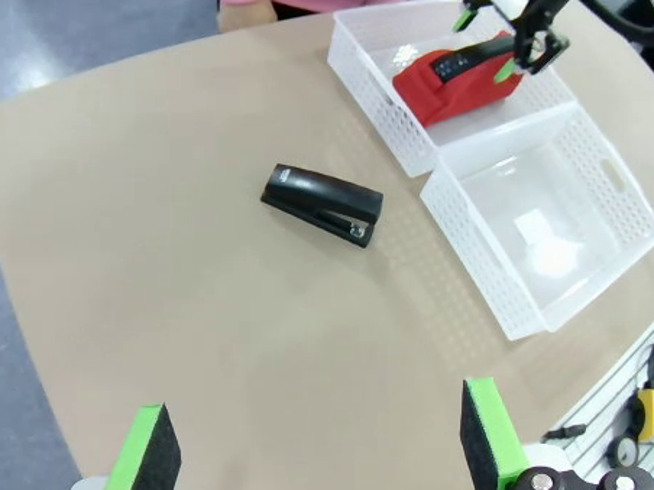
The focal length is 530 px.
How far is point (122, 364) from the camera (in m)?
0.445
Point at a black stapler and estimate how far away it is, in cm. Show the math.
Position in the image: (340, 207)
Edge pixels: (269, 180), (377, 222)
Span in the image = √((377 − 269)² + (222 − 180)²) = 116 px
Actual span ≈ 11.2 cm
Distance = focal length × actual span / span in the image = 530 × 11.2 / 116 = 51.2 cm
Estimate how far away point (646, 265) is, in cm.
61.1
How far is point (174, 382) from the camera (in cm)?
44.7
